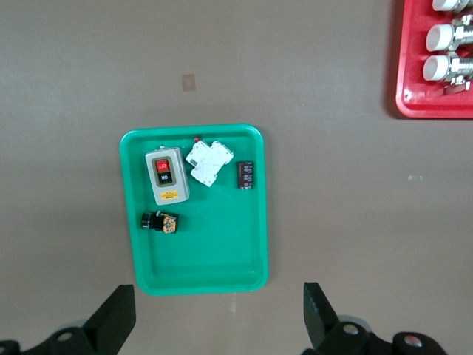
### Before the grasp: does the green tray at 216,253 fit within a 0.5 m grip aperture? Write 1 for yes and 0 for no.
1

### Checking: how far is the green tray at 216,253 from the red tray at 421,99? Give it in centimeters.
approximately 49.5 cm

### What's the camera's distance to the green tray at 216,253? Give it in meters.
approximately 0.591 m

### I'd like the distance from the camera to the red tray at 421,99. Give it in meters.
approximately 0.529 m

